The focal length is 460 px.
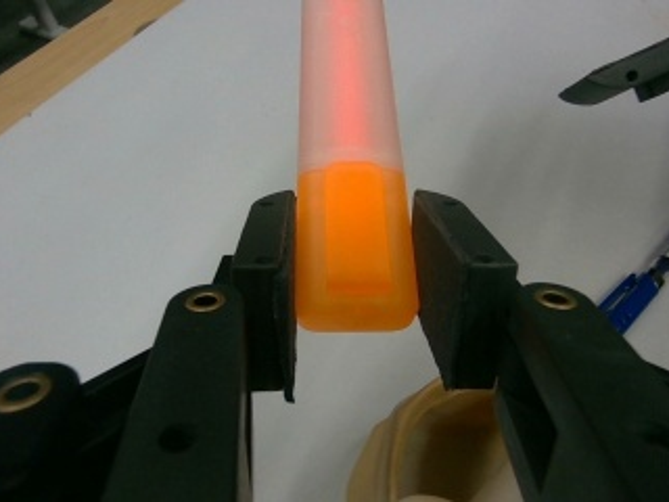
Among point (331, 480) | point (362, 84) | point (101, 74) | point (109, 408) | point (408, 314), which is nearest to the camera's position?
point (109, 408)

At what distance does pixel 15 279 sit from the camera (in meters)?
0.244

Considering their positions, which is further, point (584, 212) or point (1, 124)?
point (1, 124)

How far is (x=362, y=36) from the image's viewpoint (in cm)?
12.1

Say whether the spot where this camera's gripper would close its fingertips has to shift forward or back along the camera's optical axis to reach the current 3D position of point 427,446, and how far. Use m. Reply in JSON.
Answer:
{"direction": "forward", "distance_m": 0.071}

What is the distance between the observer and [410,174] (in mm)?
281

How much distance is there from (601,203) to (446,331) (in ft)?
0.754

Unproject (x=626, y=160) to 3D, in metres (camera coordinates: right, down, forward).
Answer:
(0.180, -0.056, 0.283)

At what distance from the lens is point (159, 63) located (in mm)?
354

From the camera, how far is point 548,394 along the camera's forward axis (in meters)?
0.061

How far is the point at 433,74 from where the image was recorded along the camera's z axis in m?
0.336

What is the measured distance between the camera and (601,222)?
25.7cm

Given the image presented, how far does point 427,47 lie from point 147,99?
21.7 centimetres

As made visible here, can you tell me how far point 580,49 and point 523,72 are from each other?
0.184 ft

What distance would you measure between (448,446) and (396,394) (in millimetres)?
33

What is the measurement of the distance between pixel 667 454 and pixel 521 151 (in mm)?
269

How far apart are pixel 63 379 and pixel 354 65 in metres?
0.092

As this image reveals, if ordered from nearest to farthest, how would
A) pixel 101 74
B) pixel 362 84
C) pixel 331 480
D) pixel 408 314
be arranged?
1. pixel 408 314
2. pixel 362 84
3. pixel 331 480
4. pixel 101 74

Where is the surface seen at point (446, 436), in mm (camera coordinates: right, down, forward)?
(45, 74, 182)

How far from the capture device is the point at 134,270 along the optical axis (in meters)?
0.246

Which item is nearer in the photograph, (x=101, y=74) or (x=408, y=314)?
(x=408, y=314)

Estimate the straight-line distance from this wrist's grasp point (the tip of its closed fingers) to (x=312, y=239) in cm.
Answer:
1.8

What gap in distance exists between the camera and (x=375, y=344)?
219 millimetres

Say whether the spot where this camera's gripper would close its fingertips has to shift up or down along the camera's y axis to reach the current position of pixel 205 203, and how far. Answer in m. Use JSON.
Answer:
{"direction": "up", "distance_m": 0.024}

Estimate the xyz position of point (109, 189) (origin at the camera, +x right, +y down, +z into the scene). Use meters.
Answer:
(-0.141, -0.039, 0.280)

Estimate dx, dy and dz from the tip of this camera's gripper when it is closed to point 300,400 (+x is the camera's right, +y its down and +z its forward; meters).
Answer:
(-0.018, 0.072, 0.097)

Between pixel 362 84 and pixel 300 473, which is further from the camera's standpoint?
pixel 300 473
